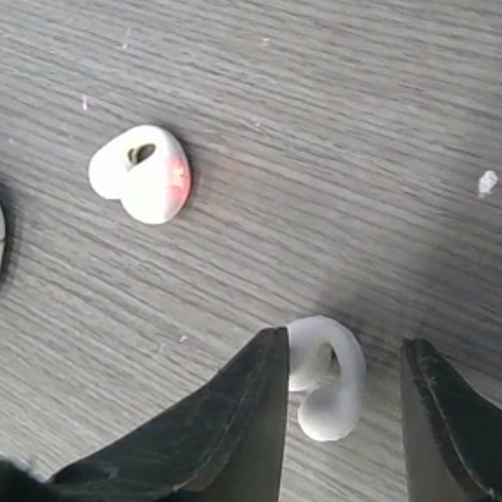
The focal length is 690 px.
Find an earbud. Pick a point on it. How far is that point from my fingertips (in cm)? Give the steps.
Where the fingertips would meet: at (342, 359), depth ~ 14.9 cm
Earbud: at (326, 413), depth ~ 15.7 cm
Forward = object depth - fingertip depth = 15.7 - 14.9 = 0.8 cm
Right of the fingertips ~ -0.4 cm
Down from the fingertips ~ 1.3 cm
Total distance = sqrt(forward**2 + right**2 + down**2) = sqrt(0.8**2 + (-0.4)**2 + 1.3**2) = 1.6 cm
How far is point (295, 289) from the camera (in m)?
0.17
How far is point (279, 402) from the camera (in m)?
0.13
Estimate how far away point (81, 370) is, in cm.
20.3
